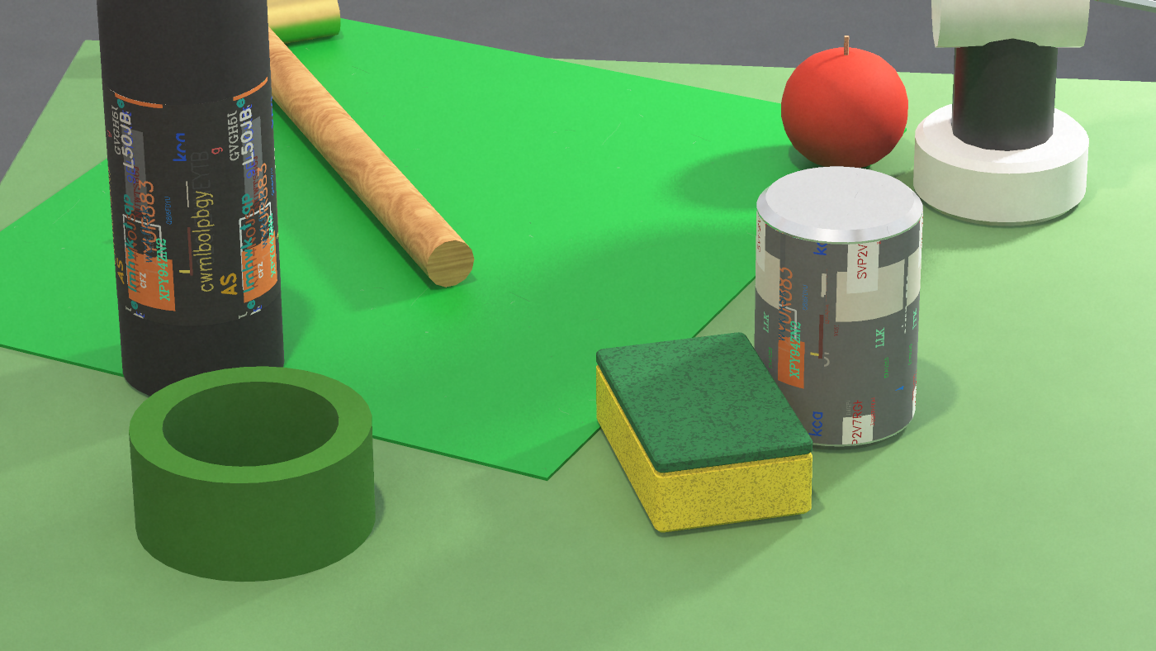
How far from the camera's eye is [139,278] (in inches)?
67.44

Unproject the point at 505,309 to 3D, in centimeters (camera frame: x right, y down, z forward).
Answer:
(-3.5, -0.8, 181.5)

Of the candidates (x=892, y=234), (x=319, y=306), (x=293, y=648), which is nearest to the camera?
(x=293, y=648)

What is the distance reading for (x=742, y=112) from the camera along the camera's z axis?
79.53 inches

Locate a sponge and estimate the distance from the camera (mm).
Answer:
(703, 432), 1630 mm

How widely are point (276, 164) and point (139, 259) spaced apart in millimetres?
266

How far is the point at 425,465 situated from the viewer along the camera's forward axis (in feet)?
5.52

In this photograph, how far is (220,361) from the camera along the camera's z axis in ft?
5.66

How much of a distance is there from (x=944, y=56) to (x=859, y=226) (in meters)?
2.22

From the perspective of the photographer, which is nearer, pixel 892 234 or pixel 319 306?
pixel 892 234

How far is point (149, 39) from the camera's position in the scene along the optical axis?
1.65 m

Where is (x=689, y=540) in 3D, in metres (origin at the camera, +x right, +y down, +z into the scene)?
(0.048, 0.093, 1.623)

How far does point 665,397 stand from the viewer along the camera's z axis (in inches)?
65.30

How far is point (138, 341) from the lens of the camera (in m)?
1.73

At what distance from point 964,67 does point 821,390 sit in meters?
0.28

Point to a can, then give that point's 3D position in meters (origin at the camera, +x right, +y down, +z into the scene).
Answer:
(840, 301), at (0.116, -0.011, 1.654)

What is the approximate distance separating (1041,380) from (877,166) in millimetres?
245

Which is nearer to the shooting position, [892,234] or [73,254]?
[892,234]

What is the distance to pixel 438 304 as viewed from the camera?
1.82 metres
